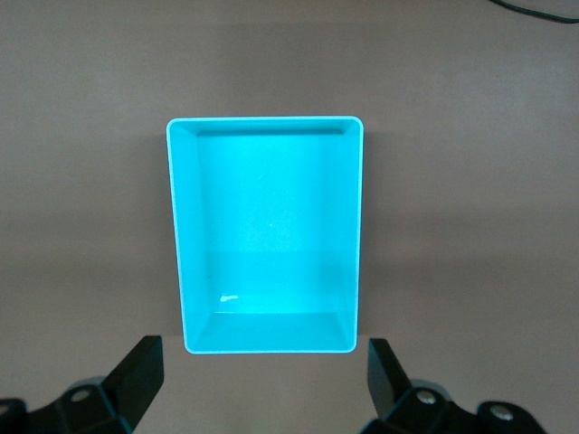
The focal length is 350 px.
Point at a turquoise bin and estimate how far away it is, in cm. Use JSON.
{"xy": [266, 189], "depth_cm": 52.9}
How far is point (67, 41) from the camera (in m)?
0.491
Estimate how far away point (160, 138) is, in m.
0.517
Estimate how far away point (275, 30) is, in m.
0.487
